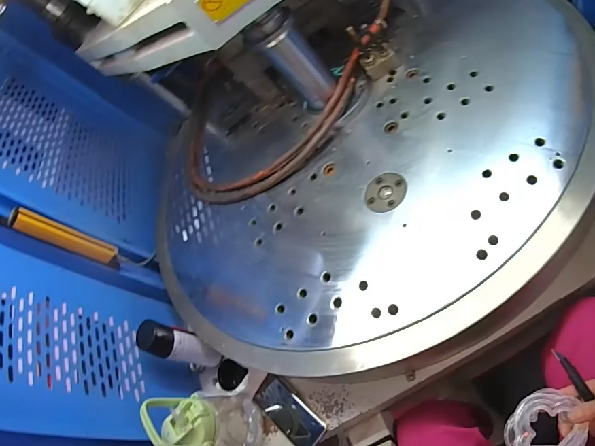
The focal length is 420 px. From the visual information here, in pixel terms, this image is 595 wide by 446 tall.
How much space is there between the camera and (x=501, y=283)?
51.7cm

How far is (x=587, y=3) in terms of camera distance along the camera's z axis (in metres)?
0.623

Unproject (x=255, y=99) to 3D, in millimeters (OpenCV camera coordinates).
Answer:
(-109, -293, 964)

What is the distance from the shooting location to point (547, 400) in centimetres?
39.8

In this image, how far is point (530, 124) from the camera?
22.73 inches

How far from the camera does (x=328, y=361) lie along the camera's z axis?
613 millimetres

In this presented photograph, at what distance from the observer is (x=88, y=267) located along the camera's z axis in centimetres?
83.6

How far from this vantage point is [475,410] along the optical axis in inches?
29.86

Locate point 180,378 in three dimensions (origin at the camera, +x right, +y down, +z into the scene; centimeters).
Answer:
(-27.9, 33.2, 87.3)

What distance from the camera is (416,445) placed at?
1.989 ft

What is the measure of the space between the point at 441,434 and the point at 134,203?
98.0 cm

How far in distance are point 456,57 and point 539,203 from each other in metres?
0.359

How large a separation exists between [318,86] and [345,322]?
17.74 inches

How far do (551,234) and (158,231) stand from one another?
0.892m

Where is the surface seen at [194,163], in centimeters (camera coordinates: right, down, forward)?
(-26.7, -15.8, 104.7)

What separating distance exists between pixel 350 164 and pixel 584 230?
420 millimetres

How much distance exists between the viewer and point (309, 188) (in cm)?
78.0

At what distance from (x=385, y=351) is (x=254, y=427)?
1.227 ft
